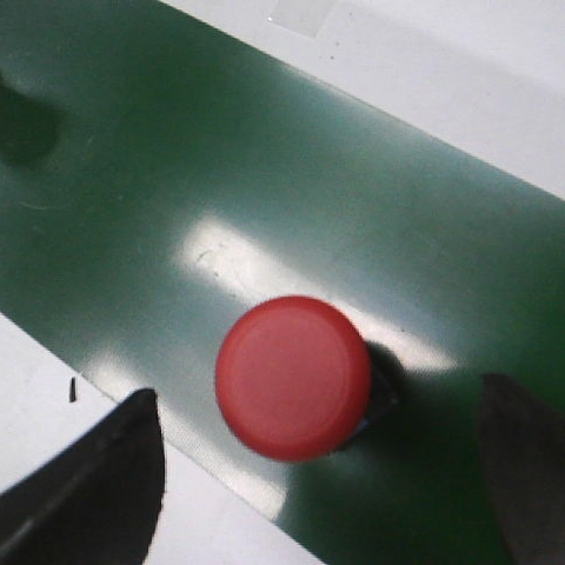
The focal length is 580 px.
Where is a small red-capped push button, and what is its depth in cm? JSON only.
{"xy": [292, 365], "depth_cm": 13.0}
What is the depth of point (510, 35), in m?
0.295
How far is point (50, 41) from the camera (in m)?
0.266
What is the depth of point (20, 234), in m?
0.247
